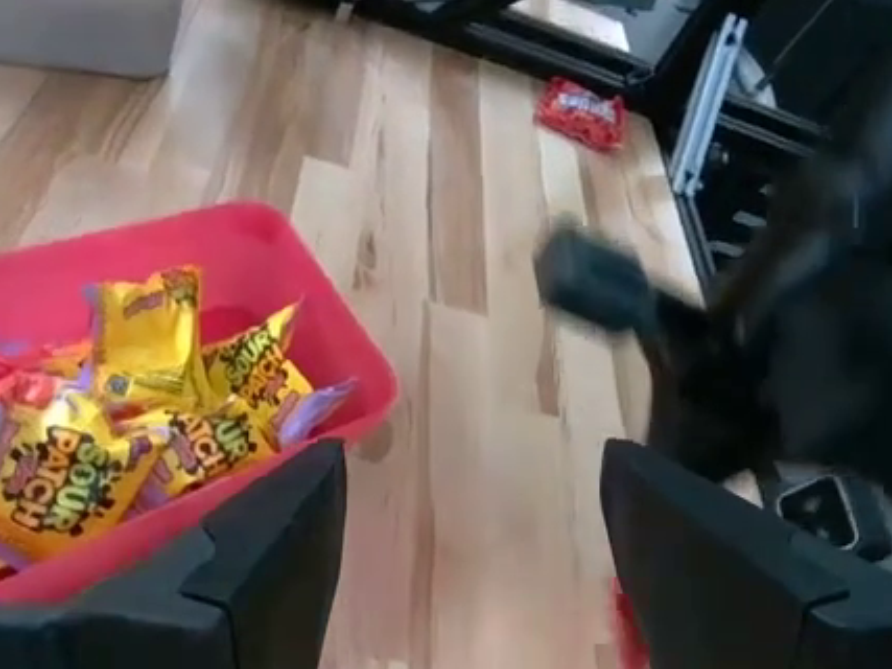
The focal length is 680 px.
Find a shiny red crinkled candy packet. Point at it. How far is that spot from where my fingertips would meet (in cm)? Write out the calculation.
Where the fingertips would meet: pixel (482, 475), depth: about 11.0 cm
Shiny red crinkled candy packet: pixel (575, 111), depth: about 59.3 cm
Ahead = object depth - fingertip depth = 59.3 - 11.0 = 48.3 cm
Right of the fingertips: about 12.6 cm
Down from the fingertips: about -23.4 cm
Total distance = sqrt(ahead^2 + right^2 + down^2) = sqrt(48.3^2 + 12.6^2 + (-23.4)^2) = 55.1 cm
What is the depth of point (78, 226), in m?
0.364
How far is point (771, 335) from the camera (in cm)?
22.6
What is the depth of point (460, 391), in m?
0.390
